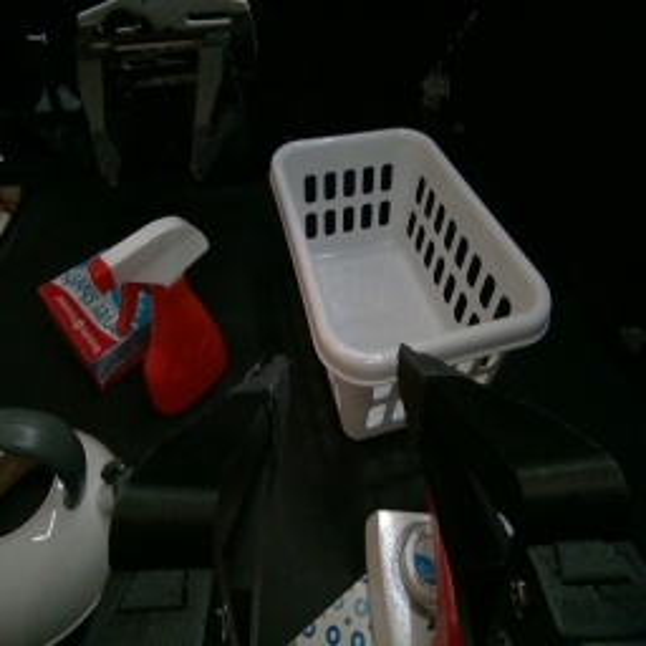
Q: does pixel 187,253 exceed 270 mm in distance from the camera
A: Yes.
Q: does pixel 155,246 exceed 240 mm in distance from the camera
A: Yes.
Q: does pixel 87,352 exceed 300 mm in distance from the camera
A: Yes.
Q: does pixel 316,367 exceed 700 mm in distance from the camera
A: No.
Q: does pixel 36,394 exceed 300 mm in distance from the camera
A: Yes.
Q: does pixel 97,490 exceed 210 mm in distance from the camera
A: Yes.
